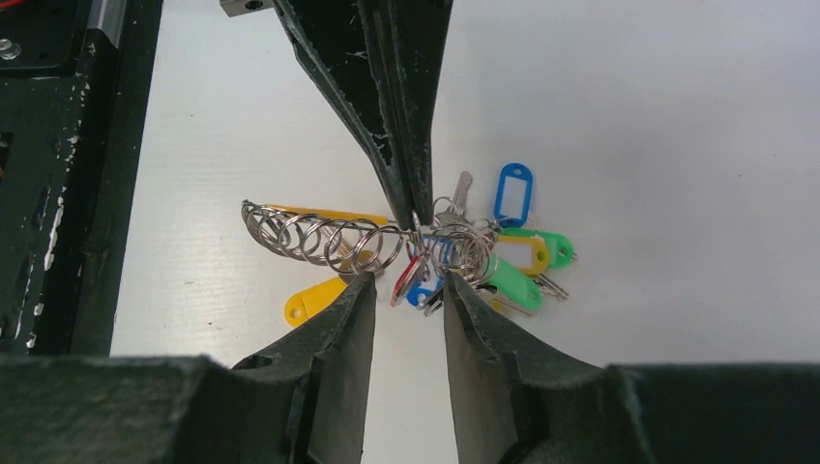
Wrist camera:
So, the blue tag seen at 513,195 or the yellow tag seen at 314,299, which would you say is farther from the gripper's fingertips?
blue tag
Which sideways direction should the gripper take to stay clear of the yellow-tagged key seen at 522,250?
left
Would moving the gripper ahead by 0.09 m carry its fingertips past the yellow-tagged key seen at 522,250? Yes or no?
Yes
